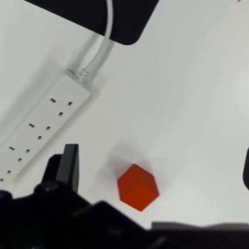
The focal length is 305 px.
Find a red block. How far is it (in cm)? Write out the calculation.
Location: (137, 187)
Edge pixels: (122, 173), (151, 202)
Span in pixels = √((151 - 122)² + (202 - 173)²) = 41 px
Physical span ≈ 6.9 cm
Distance from the camera = focal length × physical span / span in pixels = 305 × 6.9 / 41 = 51.3 cm
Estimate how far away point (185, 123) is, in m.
0.503
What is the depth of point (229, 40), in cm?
43.7
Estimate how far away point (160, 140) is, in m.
0.516
